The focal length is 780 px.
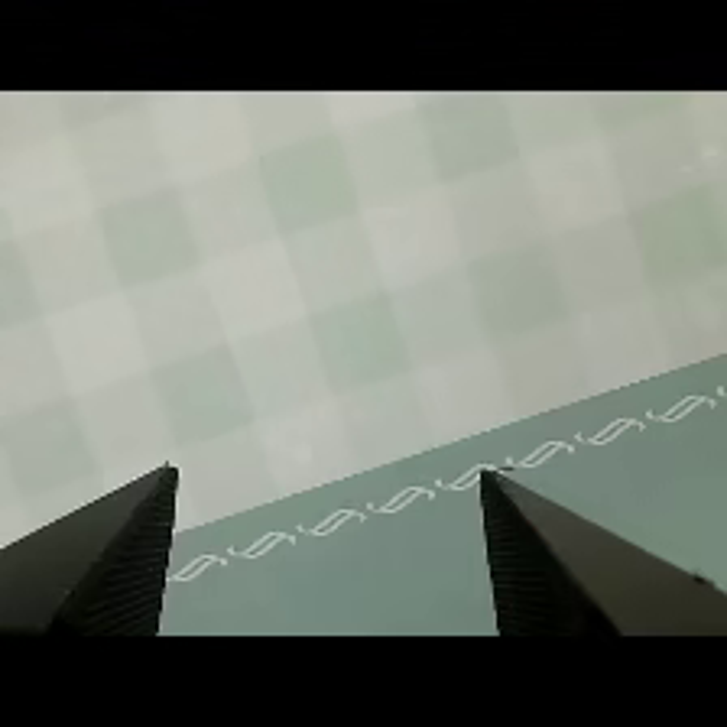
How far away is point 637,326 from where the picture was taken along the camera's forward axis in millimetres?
365

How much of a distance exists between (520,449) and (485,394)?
0.104 feet

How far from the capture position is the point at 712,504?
37.1 cm

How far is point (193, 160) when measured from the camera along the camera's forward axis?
13.97 inches

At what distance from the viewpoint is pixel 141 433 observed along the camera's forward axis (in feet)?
1.19

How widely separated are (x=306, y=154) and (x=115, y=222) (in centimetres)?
9.3

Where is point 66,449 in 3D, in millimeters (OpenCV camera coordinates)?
(-127, 34, 364)

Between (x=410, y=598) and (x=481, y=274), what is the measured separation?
0.515 feet

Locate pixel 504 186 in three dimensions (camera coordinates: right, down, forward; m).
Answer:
(0.076, -0.087, 0.358)

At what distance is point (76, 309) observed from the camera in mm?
359

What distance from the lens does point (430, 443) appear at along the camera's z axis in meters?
0.37

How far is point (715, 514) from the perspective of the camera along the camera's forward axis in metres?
0.37

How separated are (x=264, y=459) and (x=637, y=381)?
7.06 inches

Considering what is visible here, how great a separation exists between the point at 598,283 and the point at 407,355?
0.10m

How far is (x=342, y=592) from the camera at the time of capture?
0.37 meters

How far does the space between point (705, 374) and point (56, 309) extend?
0.30 m

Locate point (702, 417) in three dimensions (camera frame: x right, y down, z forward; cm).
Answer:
(17.2, 1.9, 36.8)

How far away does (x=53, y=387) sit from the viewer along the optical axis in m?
0.36
